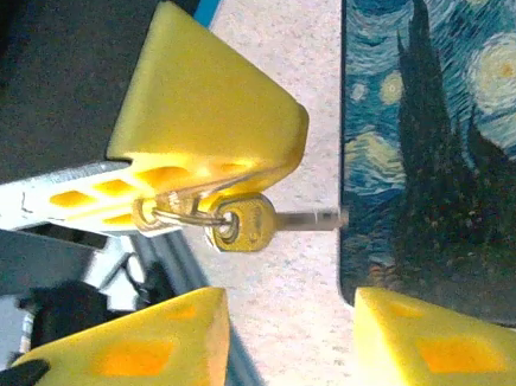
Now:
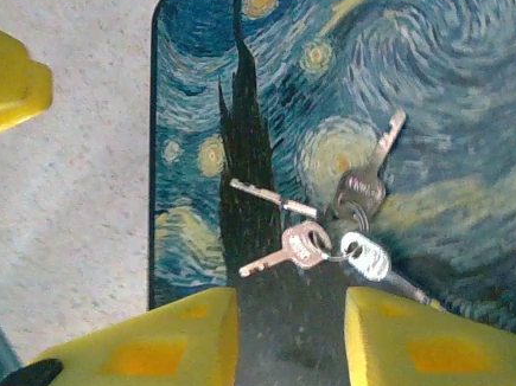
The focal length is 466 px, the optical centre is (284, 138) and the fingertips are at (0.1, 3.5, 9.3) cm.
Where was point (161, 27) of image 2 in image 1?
[350, 1]
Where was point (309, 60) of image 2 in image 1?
out of view
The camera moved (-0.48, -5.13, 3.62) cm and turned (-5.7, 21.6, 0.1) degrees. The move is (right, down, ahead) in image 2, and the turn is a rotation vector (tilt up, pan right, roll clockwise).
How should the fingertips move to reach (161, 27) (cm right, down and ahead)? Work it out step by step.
In image 1: (350, 1)
Lens distortion: small
With the camera's turn undone = (350, 1) rotated by (5.7, -21.6, -0.1) degrees = (171, -55)
Shift in y = -55 - 27 = -82 px
Pixels from centre = -55 - 138 = -193 px
Depth = (focal length · move down - pixels from centre · move ahead) / shift = (466 · (-5.13) - (-193) · 3.62) / (-82) = (-2390.58 - (-698.66)) / (-82) = -1691.92 / (-82) = 20.6 cm
Right of the camera = (x - centre x) · depth / focal length = (161 - 284) · 20.6 / 466 = -5.4 cm
Down from the camera = (y - centre y) · depth / focal length = (27 - 138) · 20.6 / 466 = -4.9 cm
Offset = (right, down, depth) - fingertips = (-5.4, -4.9, 20.6) - (0.1, 3.5, 9.3) = (-5.5, -8.4, 11.3) cm
Is that point where the fingertips would close? no
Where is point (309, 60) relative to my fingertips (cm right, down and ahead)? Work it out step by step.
In image 1: out of view, so can't triangulate
Depth ≈ 16.2 cm
Right of the camera = (x - centre x) · depth / focal length = (309 - 284) · 16.2 / 466 = 0.9 cm
Down from the camera = (y - centre y) · depth / focal length = (60 - 138) · 16.2 / 466 = -2.7 cm
Offset = (right, down, depth) - fingertips = (0.9, -2.7, 16.2) - (0.1, 3.5, 9.3) = (0.8, -6.2, 6.9) cm
Is that point where the fingertips would close? no
